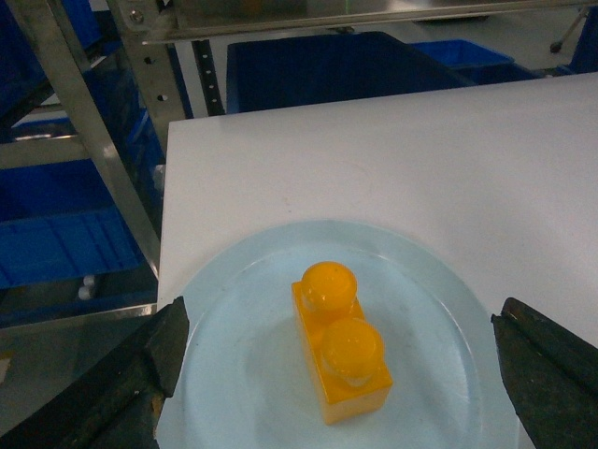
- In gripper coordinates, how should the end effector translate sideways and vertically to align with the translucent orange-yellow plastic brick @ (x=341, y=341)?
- Right: 0.006 meters and down: 0.044 meters
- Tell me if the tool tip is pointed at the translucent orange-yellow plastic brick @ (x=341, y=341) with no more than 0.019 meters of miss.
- No
